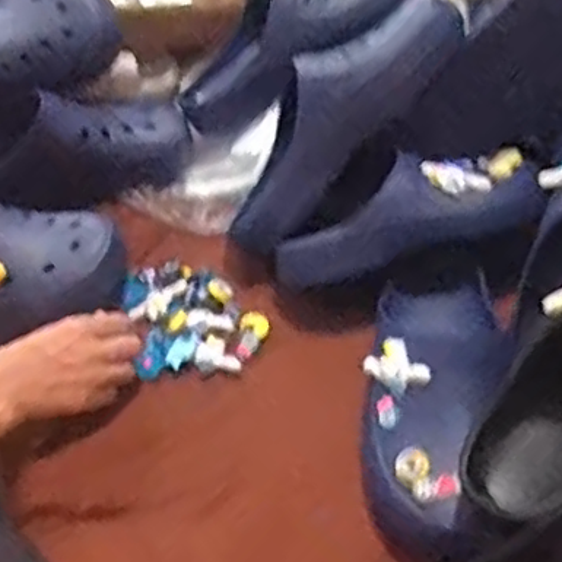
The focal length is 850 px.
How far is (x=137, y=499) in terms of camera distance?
64.2 cm

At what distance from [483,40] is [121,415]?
449 mm

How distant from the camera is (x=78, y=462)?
657 millimetres

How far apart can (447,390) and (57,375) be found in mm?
296

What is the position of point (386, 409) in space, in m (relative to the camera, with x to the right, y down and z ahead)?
(0.079, 0.096, 0.635)

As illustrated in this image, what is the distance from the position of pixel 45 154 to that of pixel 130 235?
0.377ft

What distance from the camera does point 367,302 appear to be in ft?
2.421

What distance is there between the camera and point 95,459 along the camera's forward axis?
0.658 metres

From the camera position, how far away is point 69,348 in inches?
26.09

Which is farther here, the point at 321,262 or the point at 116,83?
the point at 116,83

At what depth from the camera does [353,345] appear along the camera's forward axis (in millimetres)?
739

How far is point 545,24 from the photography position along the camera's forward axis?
2.440 feet

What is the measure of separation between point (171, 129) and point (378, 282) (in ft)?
0.961

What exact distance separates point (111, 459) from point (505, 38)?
49.0cm

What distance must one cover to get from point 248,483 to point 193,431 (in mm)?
66

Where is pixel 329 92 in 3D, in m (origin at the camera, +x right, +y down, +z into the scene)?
(0.043, -0.168, 0.764)

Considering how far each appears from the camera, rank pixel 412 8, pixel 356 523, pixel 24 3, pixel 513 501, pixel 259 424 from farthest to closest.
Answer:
1. pixel 24 3
2. pixel 412 8
3. pixel 259 424
4. pixel 356 523
5. pixel 513 501

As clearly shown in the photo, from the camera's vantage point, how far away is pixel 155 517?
0.636m

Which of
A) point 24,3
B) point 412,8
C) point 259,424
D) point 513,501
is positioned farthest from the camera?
point 24,3

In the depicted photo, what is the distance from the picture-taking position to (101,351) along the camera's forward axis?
672mm

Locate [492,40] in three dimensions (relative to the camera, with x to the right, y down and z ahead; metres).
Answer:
(0.185, -0.210, 0.753)

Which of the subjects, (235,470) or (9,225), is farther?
(9,225)

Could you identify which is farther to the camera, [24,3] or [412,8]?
[24,3]
